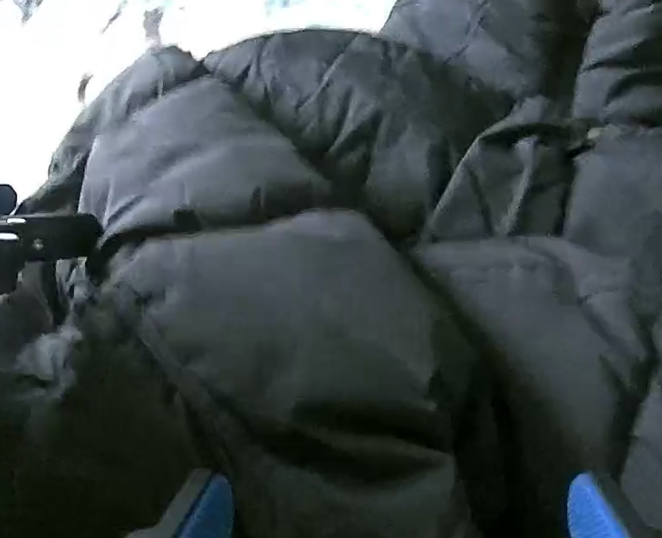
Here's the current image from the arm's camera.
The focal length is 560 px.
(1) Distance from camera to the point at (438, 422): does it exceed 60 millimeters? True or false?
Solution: true
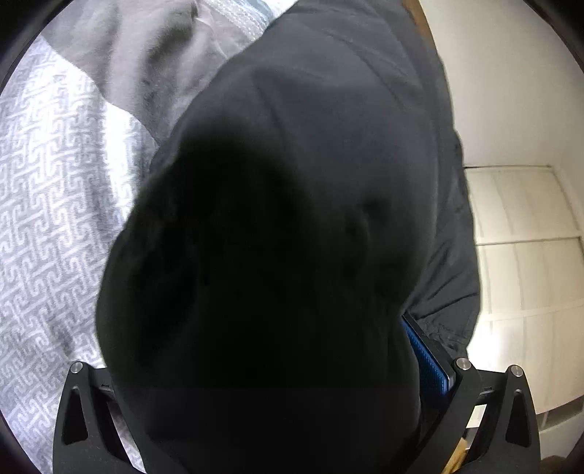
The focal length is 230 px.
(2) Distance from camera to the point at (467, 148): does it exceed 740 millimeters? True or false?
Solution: true
